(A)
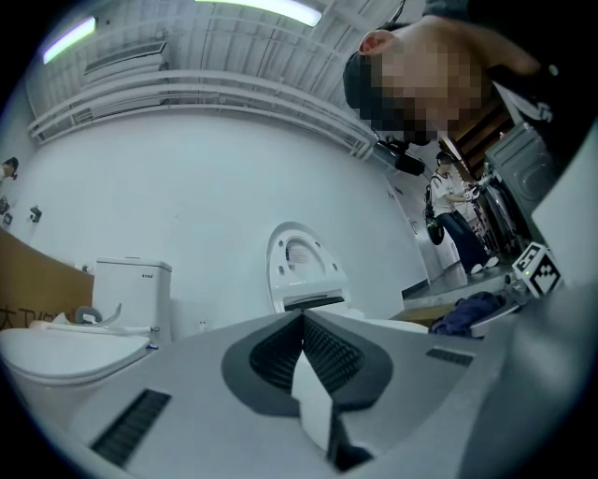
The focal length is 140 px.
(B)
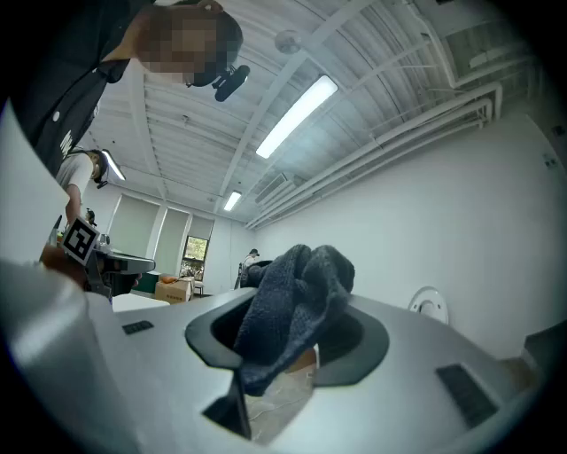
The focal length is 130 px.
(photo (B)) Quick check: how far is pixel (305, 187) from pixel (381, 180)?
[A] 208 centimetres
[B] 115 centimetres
B
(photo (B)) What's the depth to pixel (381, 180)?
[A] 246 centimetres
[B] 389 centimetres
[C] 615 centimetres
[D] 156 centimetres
D
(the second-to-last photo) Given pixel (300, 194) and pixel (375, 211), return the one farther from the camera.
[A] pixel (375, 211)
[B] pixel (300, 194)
A
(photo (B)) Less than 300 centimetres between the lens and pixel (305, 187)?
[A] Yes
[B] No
A
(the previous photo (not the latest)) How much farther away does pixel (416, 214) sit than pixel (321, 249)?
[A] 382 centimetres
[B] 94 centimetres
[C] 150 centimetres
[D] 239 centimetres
C
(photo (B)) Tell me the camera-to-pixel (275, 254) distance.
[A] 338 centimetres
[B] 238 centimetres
A
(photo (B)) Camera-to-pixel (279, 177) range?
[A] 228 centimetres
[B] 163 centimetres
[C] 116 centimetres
A
